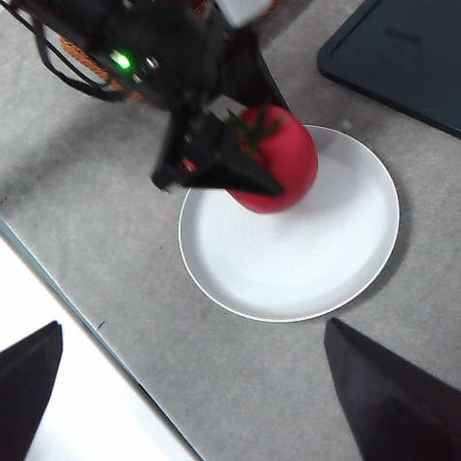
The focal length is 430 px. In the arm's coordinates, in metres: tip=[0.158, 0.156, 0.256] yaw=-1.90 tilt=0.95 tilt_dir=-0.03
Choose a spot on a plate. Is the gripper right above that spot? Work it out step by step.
Plate: pixel (312, 259)
Spot straight below the gripper: (315, 422)
Offset right in the picture ≈ 0.016 m
Offset up in the picture ≈ 0.122 m
Picture right, in the arm's axes = (cos(yaw), sin(yaw)) = (cos(-1.90), sin(-1.90)) = (-0.323, -0.946)
Picture up, in the arm's axes = (-sin(yaw), cos(yaw)) = (0.946, -0.323)
Move = offset right * picture right + offset up * picture up = 0.016 * (-0.323, -0.946) + 0.122 * (0.946, -0.323) = (0.110, -0.055) m
New position = tip + move = (0.158, 0.156) + (0.110, -0.055) = (0.268, 0.101) m
Length of the move = sqrt(0.110^2 + (-0.055)^2) = 0.123 m
Lined up (within 0.02 m)? 0.123 >= 0.02, so no
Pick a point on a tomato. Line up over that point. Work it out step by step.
Tomato: pixel (282, 162)
Spot straight below the gripper: (315, 422)
Offset right in the picture ≈ 0.011 m (as if seen from straight overhead; perspective puts the point's pixel left of the landing spot)
Offset up in the picture ≈ 0.162 m
Picture right, in the arm's axes = (cos(yaw), sin(yaw)) = (cos(-1.90), sin(-1.90)) = (-0.323, -0.946)
Picture up, in the arm's axes = (-sin(yaw), cos(yaw)) = (0.946, -0.323)
Move = offset right * picture right + offset up * picture up = 0.011 * (-0.323, -0.946) + 0.162 * (0.946, -0.323) = (0.150, -0.063) m
New position = tip + move = (0.158, 0.156) + (0.150, -0.063) = (0.308, 0.093) m
Length of the move = sqrt(0.150^2 + (-0.063)^2) = 0.163 m
Already lined up (within 0.02 m)? 0.163 >= 0.02, so no
